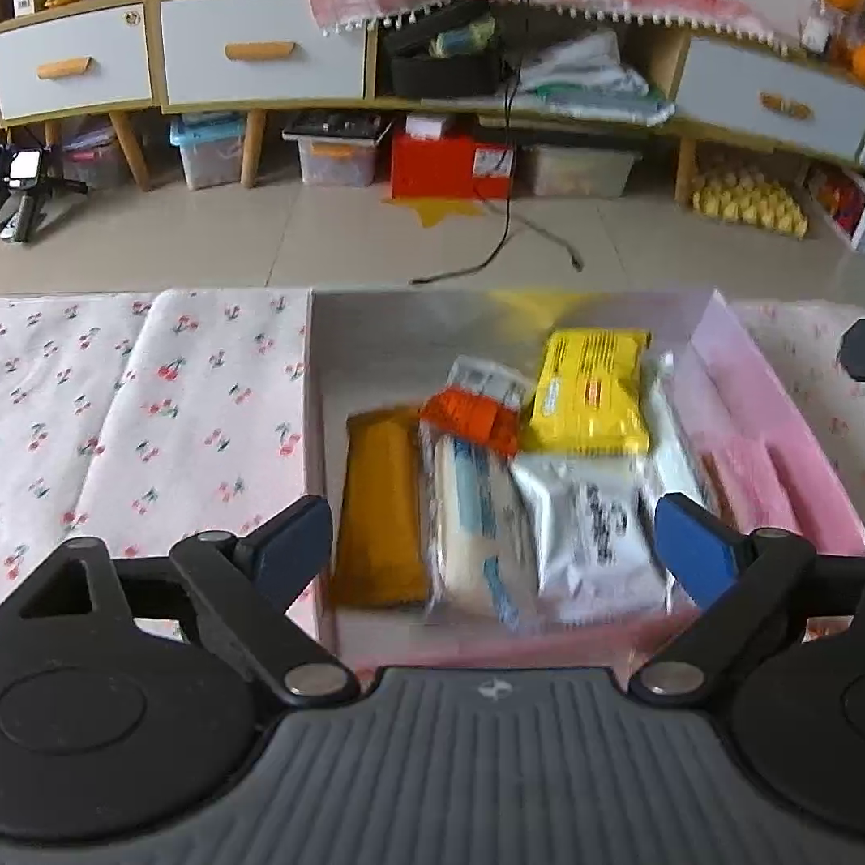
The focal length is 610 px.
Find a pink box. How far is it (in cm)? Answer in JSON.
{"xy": [779, 435], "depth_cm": 30.7}
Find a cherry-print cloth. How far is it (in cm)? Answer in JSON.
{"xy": [93, 396], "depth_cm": 29.0}
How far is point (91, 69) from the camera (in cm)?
79.9
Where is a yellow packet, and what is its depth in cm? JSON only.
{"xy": [592, 391], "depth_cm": 29.9}
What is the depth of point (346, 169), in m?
1.063
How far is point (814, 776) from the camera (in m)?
0.041
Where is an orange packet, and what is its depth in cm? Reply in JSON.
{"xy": [470, 416], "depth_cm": 28.9}
